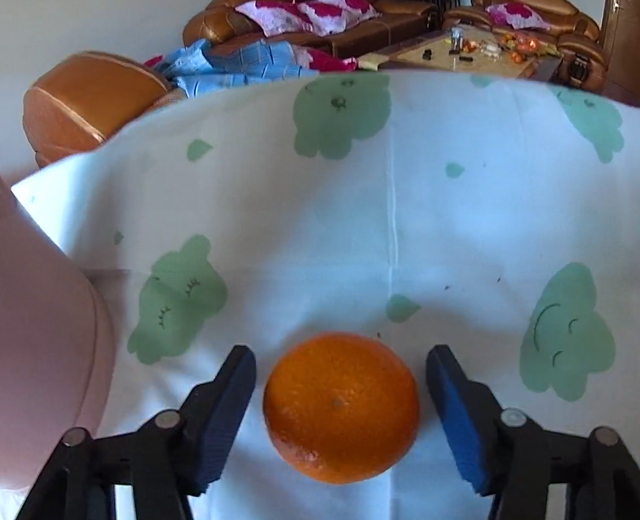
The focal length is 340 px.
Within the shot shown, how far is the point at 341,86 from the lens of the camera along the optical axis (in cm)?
14.4

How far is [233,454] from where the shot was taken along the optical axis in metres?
0.103

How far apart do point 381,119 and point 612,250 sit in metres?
0.130

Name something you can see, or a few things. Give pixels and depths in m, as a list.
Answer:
- cloud-print tablecloth (460, 230): 0.132 m
- orange (341, 408): 0.082 m

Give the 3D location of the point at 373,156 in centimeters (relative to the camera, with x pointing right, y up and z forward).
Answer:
(2.2, 4.3, 13.6)

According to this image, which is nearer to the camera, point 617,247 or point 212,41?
point 617,247

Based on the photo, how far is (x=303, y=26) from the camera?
1745 millimetres

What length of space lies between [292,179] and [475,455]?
12.0 cm

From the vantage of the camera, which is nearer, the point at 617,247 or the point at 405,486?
the point at 405,486

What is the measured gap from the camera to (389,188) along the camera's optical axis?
13.5cm

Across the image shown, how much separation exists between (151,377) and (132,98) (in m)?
0.934

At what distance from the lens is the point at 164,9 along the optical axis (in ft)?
5.346

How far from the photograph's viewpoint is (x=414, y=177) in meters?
0.134

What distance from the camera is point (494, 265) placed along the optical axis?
0.131 metres

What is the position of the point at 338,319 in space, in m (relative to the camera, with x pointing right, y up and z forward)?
(0.007, -0.023, 0.133)

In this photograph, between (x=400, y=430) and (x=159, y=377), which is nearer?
(x=400, y=430)

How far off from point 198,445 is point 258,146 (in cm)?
12.0

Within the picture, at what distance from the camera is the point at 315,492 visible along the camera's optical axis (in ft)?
0.306
